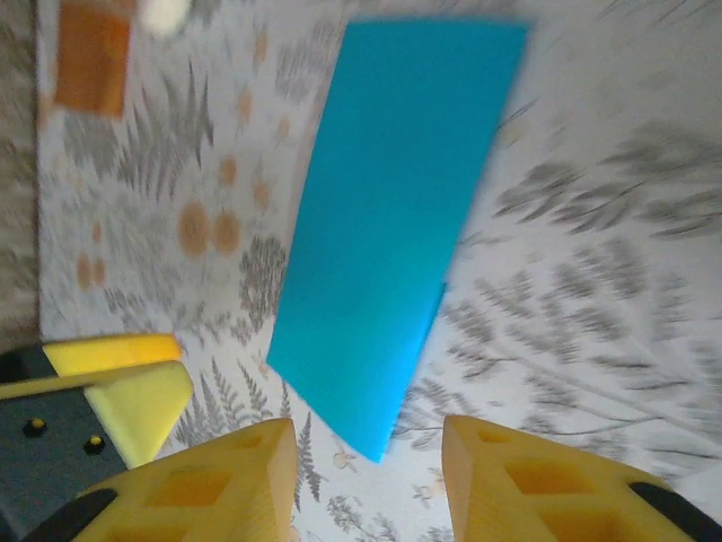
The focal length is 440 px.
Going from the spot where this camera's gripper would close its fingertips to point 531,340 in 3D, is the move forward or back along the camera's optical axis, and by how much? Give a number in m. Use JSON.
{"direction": "forward", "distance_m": 0.073}

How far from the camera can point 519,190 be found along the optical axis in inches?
6.60

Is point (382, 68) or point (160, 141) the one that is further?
point (160, 141)

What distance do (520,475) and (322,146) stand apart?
195 millimetres

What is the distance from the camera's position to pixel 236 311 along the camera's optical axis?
0.935 feet

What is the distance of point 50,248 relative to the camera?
0.517 m

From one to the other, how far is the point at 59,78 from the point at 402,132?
40.6 cm

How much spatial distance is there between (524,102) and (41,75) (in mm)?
593

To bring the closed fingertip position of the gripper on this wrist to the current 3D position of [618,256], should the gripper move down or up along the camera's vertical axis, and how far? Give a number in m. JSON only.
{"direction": "up", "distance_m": 0.040}

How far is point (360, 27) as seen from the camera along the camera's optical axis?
0.212 m

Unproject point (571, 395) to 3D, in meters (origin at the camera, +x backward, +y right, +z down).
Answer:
(-0.158, 0.075, 0.045)

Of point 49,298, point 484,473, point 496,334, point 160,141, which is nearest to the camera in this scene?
point 484,473

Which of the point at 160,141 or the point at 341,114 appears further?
the point at 160,141

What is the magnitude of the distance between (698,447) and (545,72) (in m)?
0.135

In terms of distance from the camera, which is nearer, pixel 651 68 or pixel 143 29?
pixel 651 68

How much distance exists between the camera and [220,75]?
0.944ft

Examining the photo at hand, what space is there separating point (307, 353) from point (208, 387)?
0.109 meters

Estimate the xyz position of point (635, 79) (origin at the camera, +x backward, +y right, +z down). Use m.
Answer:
(-0.142, 0.089, -0.062)

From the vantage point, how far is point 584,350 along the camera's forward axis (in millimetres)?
155

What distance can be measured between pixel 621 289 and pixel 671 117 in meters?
0.056

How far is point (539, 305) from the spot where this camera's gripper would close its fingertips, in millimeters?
99

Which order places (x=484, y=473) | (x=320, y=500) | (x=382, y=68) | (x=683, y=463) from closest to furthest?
(x=484, y=473) < (x=683, y=463) < (x=382, y=68) < (x=320, y=500)

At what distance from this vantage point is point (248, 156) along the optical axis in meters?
0.271

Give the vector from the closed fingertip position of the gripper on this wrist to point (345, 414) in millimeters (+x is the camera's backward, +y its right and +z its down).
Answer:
(-134, -11, 39)

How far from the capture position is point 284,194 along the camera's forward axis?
0.825 ft

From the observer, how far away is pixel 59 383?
14.7cm

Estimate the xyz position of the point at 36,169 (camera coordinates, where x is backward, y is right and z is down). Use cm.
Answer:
(-57.9, -43.6, -13.4)
